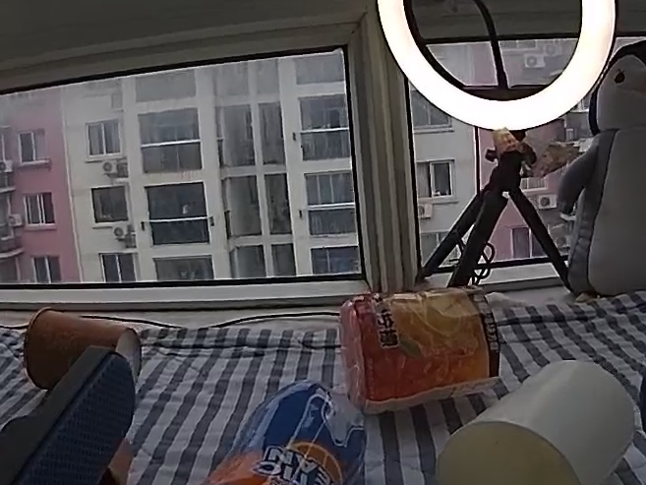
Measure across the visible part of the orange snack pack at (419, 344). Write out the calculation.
Actual span ≈ 7.4 cm
Opposite edges: (412, 293), (428, 400)
Span in the image = √((428 − 412)² + (400 − 293)²) = 108 px
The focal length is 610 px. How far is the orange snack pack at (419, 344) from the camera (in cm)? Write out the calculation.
Distance = focal length × actual span ÷ span in the image = 610 × 7.4 ÷ 108 = 41.8 cm
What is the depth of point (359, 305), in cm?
40.2
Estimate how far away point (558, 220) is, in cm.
67.9
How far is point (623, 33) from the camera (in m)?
0.694
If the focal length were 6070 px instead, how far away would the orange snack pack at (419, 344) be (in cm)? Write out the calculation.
Distance = focal length × actual span ÷ span in the image = 6070 × 7.4 ÷ 108 = 415.9 cm
